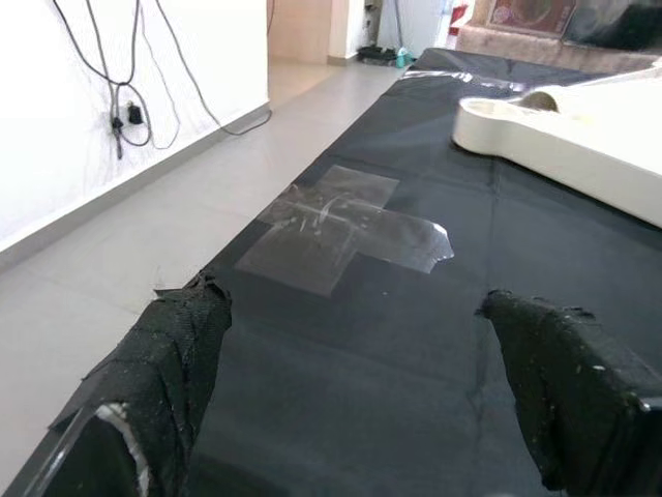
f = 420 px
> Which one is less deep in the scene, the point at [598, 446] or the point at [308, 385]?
The point at [598, 446]
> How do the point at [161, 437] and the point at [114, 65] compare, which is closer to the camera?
The point at [161, 437]
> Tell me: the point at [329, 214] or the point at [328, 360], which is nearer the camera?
The point at [328, 360]
